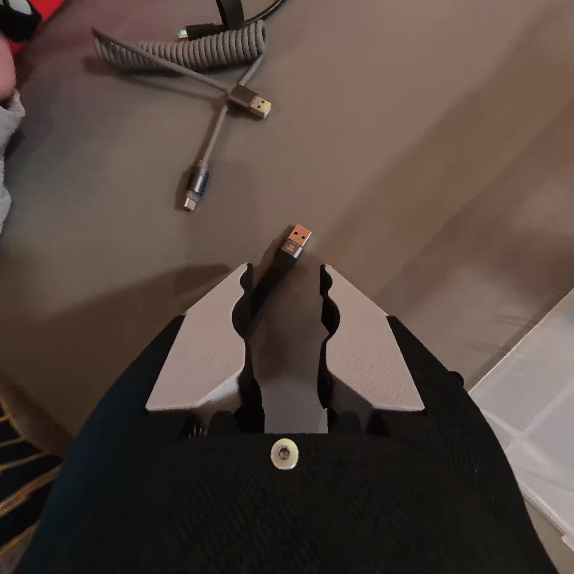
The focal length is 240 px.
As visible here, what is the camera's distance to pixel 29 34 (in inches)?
6.55

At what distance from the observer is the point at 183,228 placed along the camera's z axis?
0.594ft

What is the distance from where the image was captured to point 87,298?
18.4cm

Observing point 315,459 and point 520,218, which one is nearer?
point 315,459

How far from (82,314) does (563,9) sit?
40.1 centimetres

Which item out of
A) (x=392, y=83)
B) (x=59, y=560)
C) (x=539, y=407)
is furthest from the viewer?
(x=392, y=83)

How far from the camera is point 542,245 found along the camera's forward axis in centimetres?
15.0

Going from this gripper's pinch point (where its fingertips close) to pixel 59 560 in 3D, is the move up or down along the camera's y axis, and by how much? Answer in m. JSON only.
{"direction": "down", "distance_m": 0.056}

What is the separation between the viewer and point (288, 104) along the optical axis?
18.1 cm

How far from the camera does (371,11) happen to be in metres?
0.180

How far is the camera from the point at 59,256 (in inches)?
7.50

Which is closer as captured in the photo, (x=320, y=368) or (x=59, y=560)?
(x=59, y=560)

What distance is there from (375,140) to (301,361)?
0.163 meters

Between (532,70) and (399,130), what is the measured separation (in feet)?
0.305

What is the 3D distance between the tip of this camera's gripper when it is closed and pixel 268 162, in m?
0.084

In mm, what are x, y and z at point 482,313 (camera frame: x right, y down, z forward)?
(122, 17, 150)

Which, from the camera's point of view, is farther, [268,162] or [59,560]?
[268,162]

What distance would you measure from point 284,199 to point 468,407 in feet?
0.506

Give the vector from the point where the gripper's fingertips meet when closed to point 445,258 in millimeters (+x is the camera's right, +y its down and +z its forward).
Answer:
(103, -6, 3)

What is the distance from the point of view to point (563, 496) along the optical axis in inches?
5.26

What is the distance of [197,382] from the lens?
0.069 meters

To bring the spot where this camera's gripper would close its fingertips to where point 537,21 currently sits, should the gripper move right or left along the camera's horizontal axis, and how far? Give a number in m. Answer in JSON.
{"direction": "right", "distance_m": 0.171}

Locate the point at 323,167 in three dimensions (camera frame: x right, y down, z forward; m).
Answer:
(0.026, -0.085, 0.173)

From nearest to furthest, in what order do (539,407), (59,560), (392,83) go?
(59,560)
(539,407)
(392,83)

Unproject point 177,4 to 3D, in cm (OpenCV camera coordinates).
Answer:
(-9.2, -23.7, 20.2)

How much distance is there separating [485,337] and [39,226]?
337 mm

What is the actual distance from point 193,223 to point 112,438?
0.498 ft
